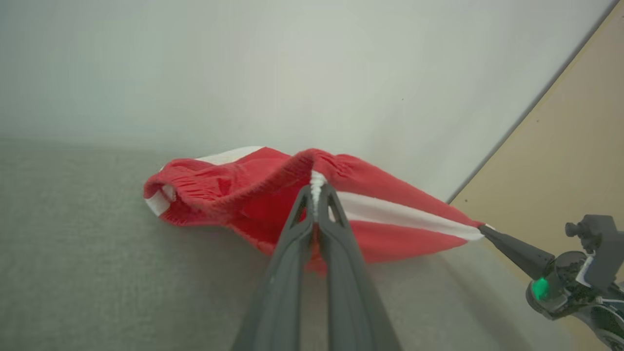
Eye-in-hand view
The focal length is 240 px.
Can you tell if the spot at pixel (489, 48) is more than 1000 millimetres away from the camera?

no

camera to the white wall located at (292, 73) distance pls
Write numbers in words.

four hundred seventy-one millimetres

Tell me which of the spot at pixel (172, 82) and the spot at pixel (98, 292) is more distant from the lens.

the spot at pixel (172, 82)

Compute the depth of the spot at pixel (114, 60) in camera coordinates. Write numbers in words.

three hundred twenty-eight millimetres

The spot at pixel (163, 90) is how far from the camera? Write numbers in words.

three hundred eighty-one millimetres

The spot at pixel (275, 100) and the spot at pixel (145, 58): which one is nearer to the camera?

the spot at pixel (145, 58)

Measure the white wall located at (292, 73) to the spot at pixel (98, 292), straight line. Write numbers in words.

four hundred fifty-one millimetres

